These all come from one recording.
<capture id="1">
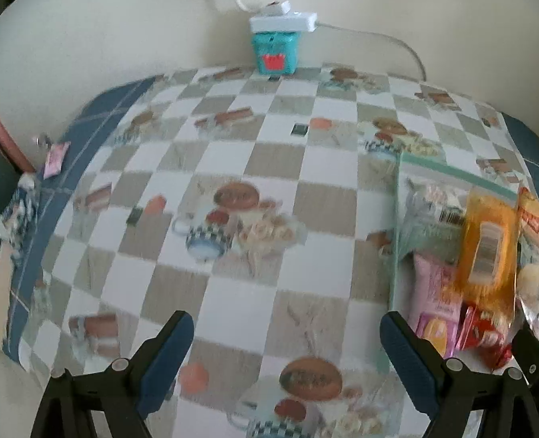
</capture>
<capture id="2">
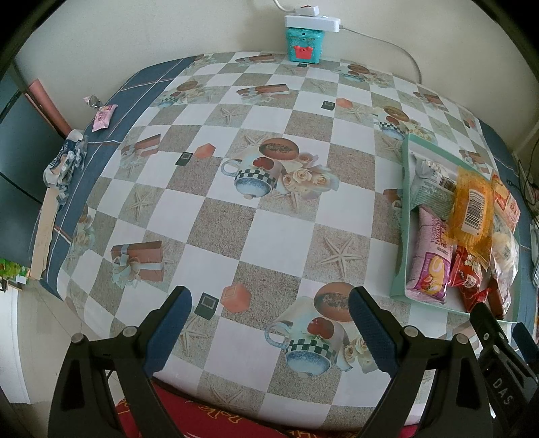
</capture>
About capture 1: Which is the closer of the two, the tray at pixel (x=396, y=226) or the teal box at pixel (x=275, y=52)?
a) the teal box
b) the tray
b)
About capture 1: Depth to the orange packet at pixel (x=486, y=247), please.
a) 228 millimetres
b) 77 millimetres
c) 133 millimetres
c)
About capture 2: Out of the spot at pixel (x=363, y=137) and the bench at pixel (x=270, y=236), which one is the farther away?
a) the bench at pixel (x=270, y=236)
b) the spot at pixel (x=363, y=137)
b)
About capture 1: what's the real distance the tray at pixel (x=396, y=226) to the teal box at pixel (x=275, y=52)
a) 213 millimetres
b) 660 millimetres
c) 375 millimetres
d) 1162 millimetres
c)
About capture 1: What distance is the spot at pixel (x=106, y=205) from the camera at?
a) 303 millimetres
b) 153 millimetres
a)
